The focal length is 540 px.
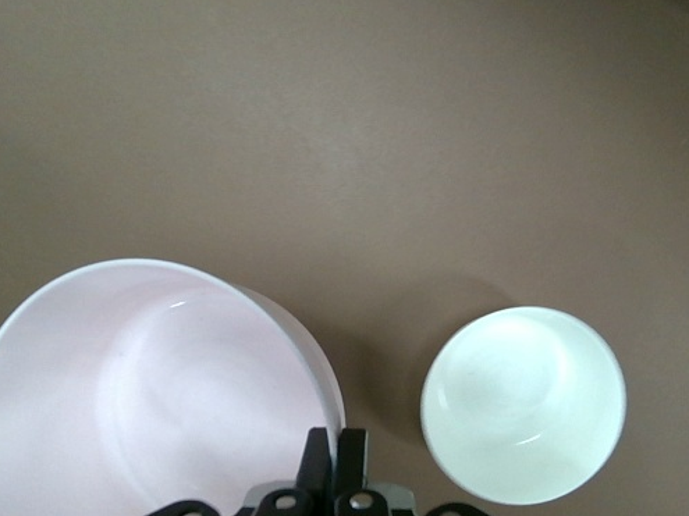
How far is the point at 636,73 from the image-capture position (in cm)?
34.1

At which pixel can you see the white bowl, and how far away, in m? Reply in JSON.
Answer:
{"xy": [522, 402], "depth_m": 0.350}

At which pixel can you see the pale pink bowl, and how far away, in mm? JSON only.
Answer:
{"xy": [144, 402], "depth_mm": 212}

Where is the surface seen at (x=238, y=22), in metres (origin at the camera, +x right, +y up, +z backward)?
(-0.067, 0.149, -0.344)

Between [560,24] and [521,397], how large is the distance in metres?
0.244

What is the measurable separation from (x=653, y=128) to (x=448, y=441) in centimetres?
24.4

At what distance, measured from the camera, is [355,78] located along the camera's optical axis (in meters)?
0.345

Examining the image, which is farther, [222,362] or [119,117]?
[119,117]

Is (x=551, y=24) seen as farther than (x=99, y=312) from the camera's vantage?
Yes

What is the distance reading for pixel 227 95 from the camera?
348 millimetres

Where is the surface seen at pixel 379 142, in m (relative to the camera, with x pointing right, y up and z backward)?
(0.023, 0.075, -0.348)

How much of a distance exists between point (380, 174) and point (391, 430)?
17.1 cm

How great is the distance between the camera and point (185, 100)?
348mm

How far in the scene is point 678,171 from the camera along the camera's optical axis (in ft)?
1.133

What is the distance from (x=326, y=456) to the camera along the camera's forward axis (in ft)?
0.468

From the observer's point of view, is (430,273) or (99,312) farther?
(430,273)

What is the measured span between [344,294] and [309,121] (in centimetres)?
11.4

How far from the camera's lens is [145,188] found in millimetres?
352

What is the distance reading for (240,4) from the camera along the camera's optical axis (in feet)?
1.126
